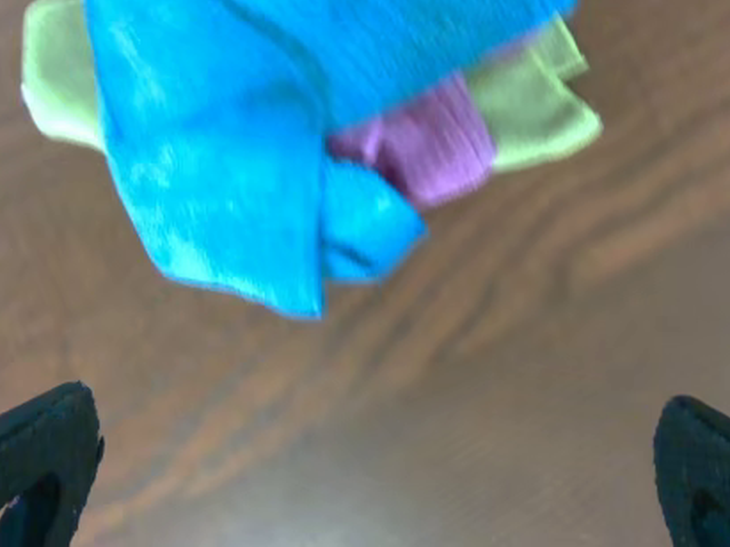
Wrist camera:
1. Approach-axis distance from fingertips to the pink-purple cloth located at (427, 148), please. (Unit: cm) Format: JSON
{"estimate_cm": 17.1}
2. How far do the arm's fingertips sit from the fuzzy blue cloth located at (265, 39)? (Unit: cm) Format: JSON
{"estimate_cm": 19.9}
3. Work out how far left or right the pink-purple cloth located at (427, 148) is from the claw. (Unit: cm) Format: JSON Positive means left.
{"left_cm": -2.2}
